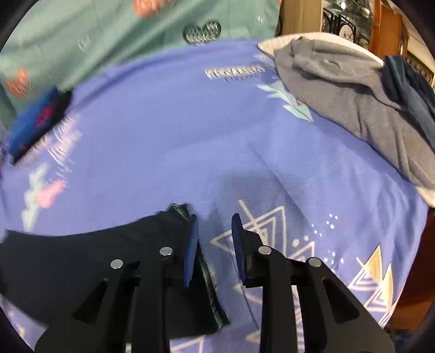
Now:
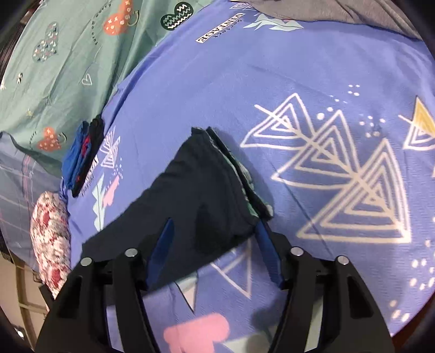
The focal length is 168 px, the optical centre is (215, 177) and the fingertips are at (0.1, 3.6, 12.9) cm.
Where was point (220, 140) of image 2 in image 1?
[196, 231]
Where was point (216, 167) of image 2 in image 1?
[183, 255]
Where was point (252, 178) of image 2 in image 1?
[216, 282]
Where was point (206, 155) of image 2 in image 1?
[176, 237]
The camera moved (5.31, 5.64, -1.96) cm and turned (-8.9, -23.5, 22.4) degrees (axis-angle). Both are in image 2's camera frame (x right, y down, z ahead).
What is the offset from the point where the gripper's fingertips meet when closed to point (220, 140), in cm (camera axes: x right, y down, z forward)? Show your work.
Match in image 1: (196, 231)
Lens distortion: small
Without the rotation = (196, 231) rotated by (8.9, 23.5, -22.4) degrees = (282, 196)
Shift in x = 282 - 220 = 62 px
Pixels from centre = 282 - 215 = 67 px
Depth = (focal length × move right - pixels from centre × move ahead) / shift = (168 × 5.31 - 67 × (-1.96)) / 62 = (892.08 - (-131.32)) / 62 = 1023.4 / 62 = 16.5 cm
Right of the camera = (x - centre x) × depth / focal length = (220 - 215) × 16.5 / 168 = 0.5 cm
Down from the camera = (y - centre y) × depth / focal length = (140 - 177) × 16.5 / 168 = -3.6 cm
Offset = (right, down, depth) - fingertips = (0.5, -3.6, 16.5) - (0.1, 3.6, 12.9) = (0.4, -7.2, 3.6) cm
Would the fingertips close on that exact spot? no
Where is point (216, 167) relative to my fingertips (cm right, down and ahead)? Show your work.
Match in image 1: (183, 255)
Lens distortion: small
Without the rotation = (183, 255) rotated by (8.9, 23.5, -22.4) degrees = (278, 221)
Shift in x = 278 - 216 = 62 px
Pixels from centre = 278 - 215 = 63 px
Depth = (focal length × move right - pixels from centre × move ahead) / shift = (168 × 5.31 - 63 × (-1.96)) / 62 = (892.08 - (-123.48)) / 62 = 1015.56 / 62 = 16.4 cm
Right of the camera = (x - centre x) × depth / focal length = (216 - 215) × 16.4 / 168 = 0.1 cm
Down from the camera = (y - centre y) × depth / focal length = (167 - 177) × 16.4 / 168 = -1.0 cm
Offset = (right, down, depth) - fingertips = (0.1, -1.0, 16.4) - (0.1, 3.6, 12.9) = (0.0, -4.6, 3.5) cm
Would the fingertips close on that exact spot? no
